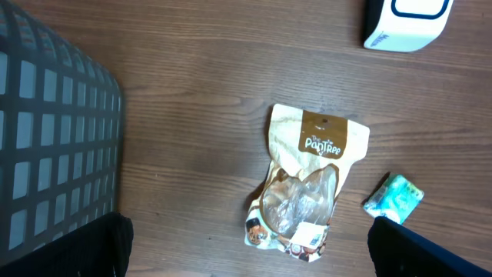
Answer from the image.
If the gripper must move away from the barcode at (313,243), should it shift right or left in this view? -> Left
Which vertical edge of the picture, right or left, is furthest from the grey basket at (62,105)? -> Right
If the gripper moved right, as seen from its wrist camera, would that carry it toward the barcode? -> Yes
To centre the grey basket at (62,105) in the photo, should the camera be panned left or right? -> Left
